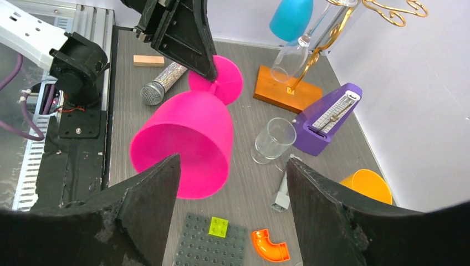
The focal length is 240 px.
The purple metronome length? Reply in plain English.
Judging from the image, the purple metronome is about 19.8 centimeters long.
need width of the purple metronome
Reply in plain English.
To grasp the purple metronome, the gripper must open about 9.0 centimeters.
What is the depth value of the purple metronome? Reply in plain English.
The purple metronome has a depth from the camera of 58.1 centimeters.
